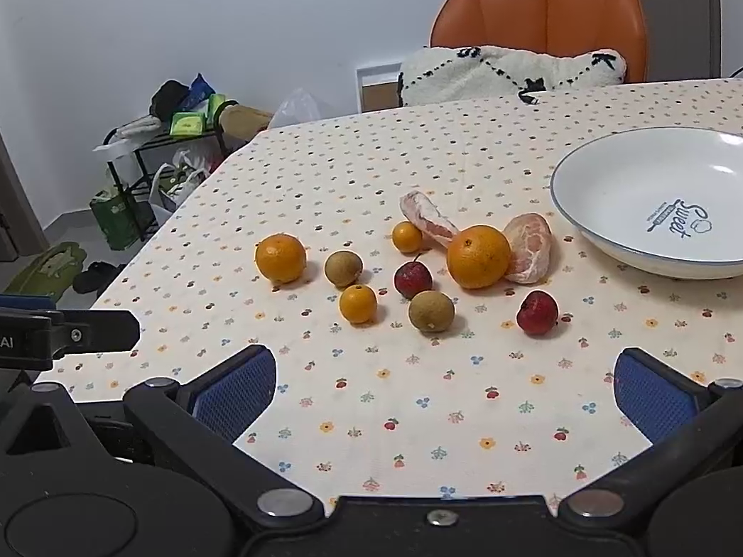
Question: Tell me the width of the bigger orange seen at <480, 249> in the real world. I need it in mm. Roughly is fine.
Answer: Approximately 41 mm.

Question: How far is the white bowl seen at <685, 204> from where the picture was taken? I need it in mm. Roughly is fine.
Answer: That's 390 mm.

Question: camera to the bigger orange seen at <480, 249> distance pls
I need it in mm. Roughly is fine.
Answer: Looks like 337 mm.

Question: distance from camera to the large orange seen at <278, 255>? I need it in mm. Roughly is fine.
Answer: Depth: 382 mm.

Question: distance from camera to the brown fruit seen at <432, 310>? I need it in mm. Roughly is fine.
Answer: The depth is 315 mm.

